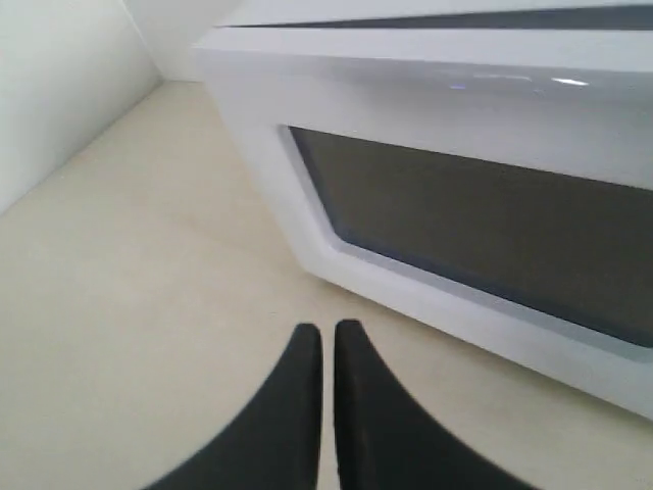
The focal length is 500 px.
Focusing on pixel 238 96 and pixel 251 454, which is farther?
pixel 238 96

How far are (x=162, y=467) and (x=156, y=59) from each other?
0.829 m

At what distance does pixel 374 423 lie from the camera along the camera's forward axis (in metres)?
0.075

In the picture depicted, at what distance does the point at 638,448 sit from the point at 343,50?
0.300 meters

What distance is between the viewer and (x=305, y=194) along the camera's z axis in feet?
1.282

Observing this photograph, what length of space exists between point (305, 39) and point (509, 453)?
0.964 ft

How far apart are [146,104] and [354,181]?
0.782 metres

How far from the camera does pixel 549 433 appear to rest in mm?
339

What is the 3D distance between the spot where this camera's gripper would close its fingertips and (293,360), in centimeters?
2.5

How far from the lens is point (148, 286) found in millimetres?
589

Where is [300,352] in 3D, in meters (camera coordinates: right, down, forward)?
(-0.005, 0.025, 0.100)

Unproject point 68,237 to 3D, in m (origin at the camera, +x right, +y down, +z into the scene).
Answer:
(-0.367, 0.018, 0.727)

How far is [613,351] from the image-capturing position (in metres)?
0.293

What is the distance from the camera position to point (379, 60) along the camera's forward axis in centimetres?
23.8

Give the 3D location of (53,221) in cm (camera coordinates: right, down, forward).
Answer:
(-41.6, -0.6, 77.7)

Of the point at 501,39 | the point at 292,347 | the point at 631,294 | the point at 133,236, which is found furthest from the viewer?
the point at 133,236

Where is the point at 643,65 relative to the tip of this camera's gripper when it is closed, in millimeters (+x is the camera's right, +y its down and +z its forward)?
(110, -87, 55)

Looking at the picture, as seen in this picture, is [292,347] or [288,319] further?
[288,319]

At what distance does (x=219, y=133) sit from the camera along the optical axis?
2.664ft

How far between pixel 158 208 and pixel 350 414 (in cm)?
66.8

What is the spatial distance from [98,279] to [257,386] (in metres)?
0.303

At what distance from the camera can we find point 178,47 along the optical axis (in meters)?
0.950

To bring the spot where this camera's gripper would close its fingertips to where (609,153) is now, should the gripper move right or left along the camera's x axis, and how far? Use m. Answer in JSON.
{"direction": "right", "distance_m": 0.113}

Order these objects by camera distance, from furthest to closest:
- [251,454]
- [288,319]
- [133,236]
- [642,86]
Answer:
1. [133,236]
2. [288,319]
3. [642,86]
4. [251,454]

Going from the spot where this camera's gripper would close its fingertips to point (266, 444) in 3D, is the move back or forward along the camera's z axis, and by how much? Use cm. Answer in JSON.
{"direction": "back", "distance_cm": 5.1}

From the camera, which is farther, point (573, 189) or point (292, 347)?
point (573, 189)

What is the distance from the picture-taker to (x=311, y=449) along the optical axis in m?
0.068
